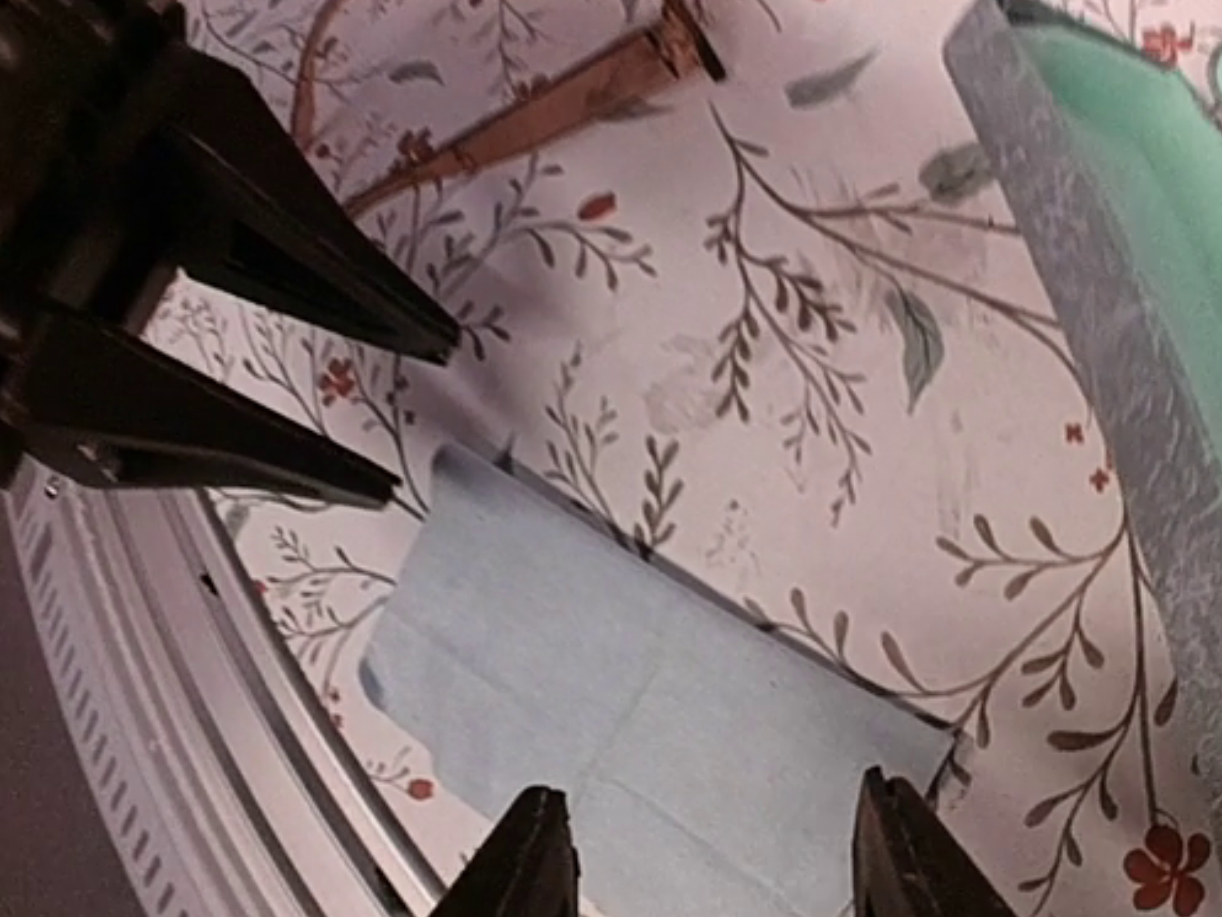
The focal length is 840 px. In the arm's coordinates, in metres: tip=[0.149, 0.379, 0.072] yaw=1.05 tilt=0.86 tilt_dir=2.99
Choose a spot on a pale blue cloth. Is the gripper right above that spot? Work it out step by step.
Pale blue cloth: at (537, 655)
Going straight down, the gripper lands at: (842, 763)
Error right in the image ≈ -0.070 m
Error up in the image ≈ 0.023 m
Image right, in the arm's axes = (cos(yaw), sin(yaw)) = (cos(1.05), sin(1.05)) = (0.498, 0.867)
Image up, in the arm's axes = (-sin(yaw), cos(yaw)) = (-0.867, 0.498)
Move = error right × image right + error up × image up = -0.070 × (0.498, 0.867) + 0.023 × (-0.867, 0.498) = (-0.055, -0.049) m
Target = tip + move = (0.149, 0.379) + (-0.055, -0.049) = (0.094, 0.330) m
Distance to move = √((-0.055)² + (-0.049)²) = 0.074 m
Lined up (within 0.02 m)? 0.074 ≥ 0.02, so no
